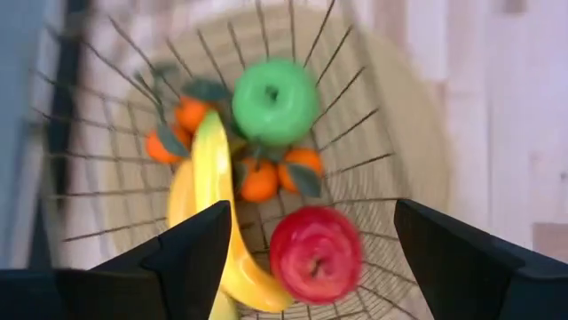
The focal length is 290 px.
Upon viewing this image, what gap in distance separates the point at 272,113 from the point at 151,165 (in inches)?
5.90

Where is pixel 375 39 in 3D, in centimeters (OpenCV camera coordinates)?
(9.7, -13.5, 31.2)

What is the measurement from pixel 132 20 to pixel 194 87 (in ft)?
0.442

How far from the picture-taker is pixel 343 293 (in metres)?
0.220

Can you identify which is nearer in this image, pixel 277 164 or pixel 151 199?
pixel 277 164

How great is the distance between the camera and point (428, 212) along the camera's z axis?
0.091 m

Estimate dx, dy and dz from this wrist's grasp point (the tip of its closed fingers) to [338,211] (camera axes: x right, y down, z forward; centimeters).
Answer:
(4.2, 2.9, 18.2)

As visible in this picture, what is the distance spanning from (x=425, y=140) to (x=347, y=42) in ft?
0.442

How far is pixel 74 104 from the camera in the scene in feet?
1.001

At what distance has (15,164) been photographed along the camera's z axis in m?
0.295

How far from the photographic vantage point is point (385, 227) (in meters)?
0.290

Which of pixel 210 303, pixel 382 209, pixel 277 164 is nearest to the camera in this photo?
pixel 210 303

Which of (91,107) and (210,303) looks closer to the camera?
(210,303)

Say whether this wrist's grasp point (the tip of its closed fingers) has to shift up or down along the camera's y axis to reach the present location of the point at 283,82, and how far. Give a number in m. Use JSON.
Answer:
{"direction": "up", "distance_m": 0.086}

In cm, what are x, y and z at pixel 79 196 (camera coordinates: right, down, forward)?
(-21.7, 3.5, 29.7)

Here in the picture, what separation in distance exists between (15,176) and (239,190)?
0.795 feet

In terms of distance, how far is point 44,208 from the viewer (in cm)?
29.2

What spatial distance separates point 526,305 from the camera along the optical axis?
55mm

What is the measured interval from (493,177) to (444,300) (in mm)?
279

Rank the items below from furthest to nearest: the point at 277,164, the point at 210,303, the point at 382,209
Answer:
the point at 382,209 → the point at 277,164 → the point at 210,303

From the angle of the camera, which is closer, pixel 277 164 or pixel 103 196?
pixel 277 164

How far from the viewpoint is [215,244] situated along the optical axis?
0.289 feet

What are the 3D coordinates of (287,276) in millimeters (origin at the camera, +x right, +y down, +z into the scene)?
(1, 87, 221)

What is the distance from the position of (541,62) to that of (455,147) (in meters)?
0.137

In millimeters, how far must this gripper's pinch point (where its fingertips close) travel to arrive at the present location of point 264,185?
145

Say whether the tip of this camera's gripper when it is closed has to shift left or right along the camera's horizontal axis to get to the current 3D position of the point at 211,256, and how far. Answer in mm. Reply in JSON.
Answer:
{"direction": "left", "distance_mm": 33}

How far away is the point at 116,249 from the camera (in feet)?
0.956
